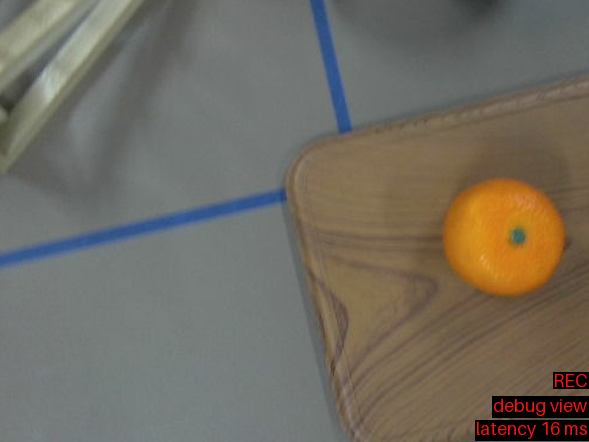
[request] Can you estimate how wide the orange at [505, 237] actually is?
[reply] About 7.2 cm.
